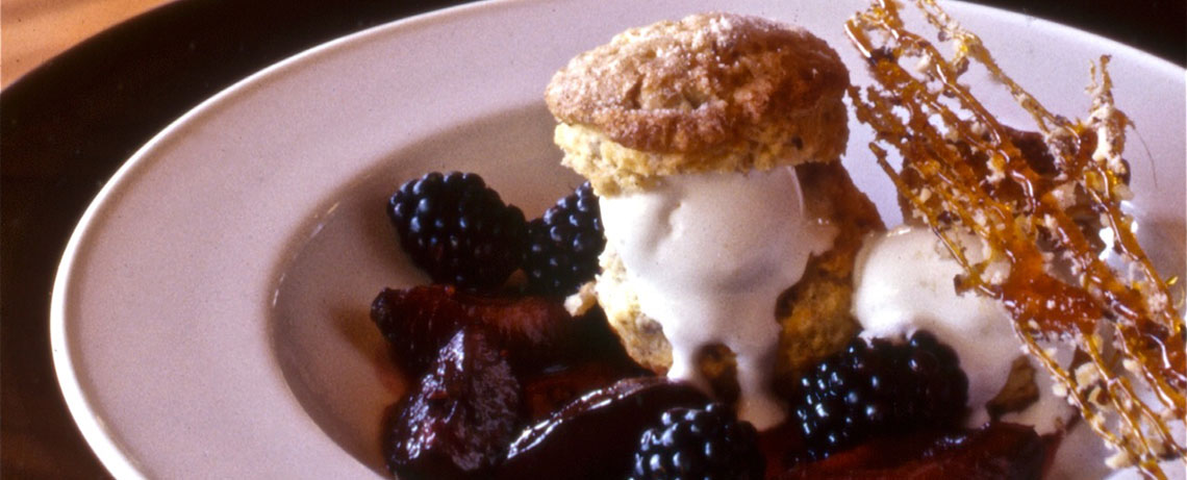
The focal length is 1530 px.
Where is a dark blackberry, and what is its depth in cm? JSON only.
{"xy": [879, 394], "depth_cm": 25.2}
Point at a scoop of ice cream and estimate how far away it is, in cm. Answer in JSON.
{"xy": [717, 268], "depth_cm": 26.4}
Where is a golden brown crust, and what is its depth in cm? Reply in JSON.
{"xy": [704, 86], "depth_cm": 25.4}
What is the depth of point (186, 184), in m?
0.297
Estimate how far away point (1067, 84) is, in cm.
31.9
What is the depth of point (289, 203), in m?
0.301
